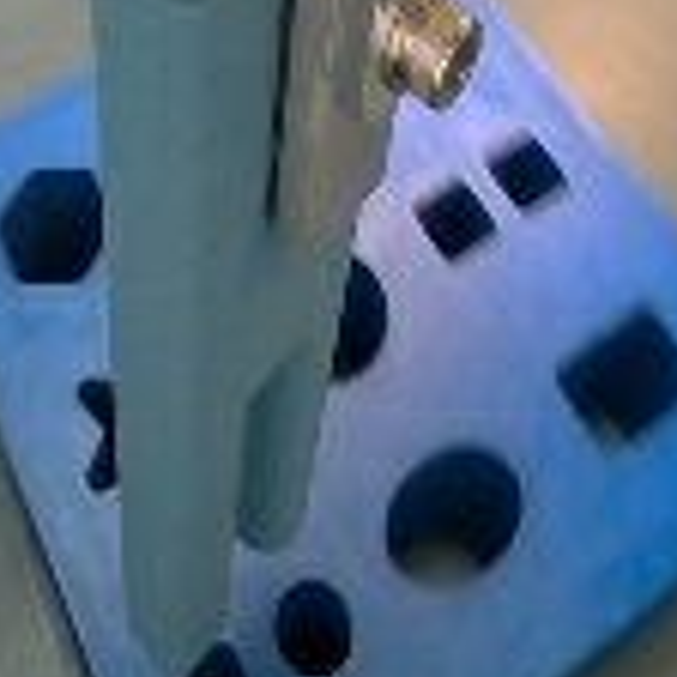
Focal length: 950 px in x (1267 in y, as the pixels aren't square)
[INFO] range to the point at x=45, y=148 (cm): 33.9
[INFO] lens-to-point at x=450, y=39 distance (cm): 11.1
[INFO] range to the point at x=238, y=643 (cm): 26.9
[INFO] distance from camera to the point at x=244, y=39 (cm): 11.1
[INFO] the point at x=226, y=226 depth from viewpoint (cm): 13.3
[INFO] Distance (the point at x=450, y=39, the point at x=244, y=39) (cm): 2.4
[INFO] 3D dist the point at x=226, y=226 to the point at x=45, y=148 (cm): 22.9
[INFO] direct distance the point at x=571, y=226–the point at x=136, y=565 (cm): 20.4
